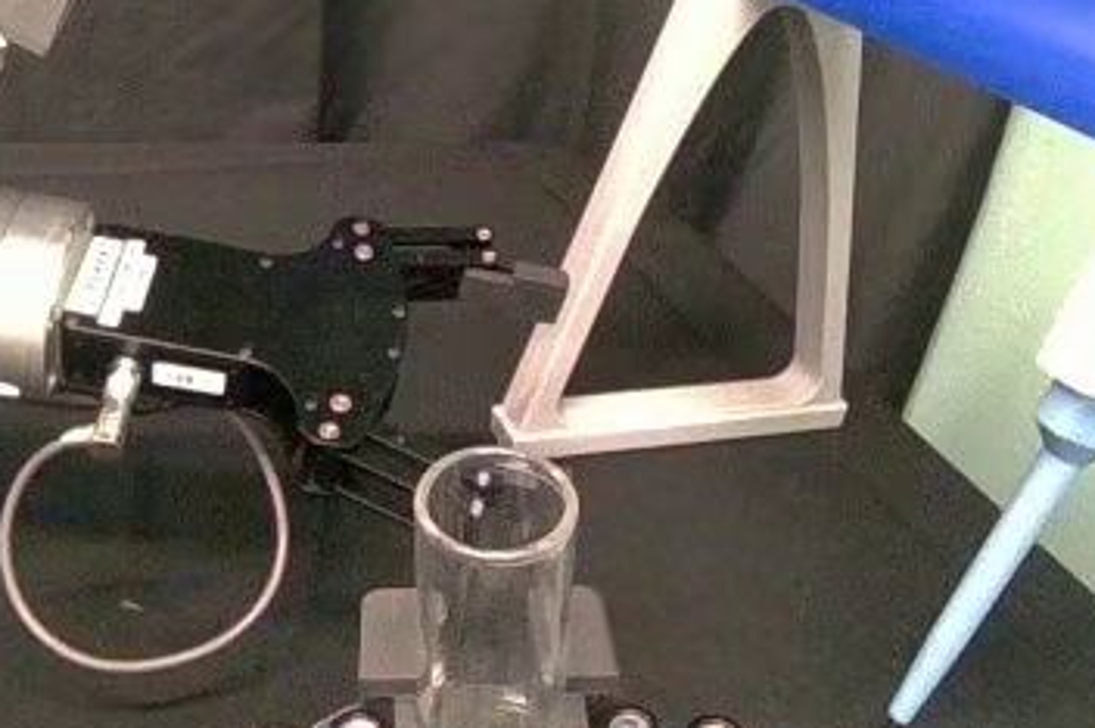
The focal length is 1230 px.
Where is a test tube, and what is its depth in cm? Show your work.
Position in the image: (493, 505)
Edges: (427, 662), (564, 662)
Apparent span = 564 - 427 = 137 px
Real span ≈ 1.5 cm
Depth = focal length · real span / apparent span = 1230 · 1.5 / 137 = 13.5 cm
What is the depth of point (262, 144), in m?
0.822
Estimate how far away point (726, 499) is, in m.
0.513
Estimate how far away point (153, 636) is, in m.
0.400
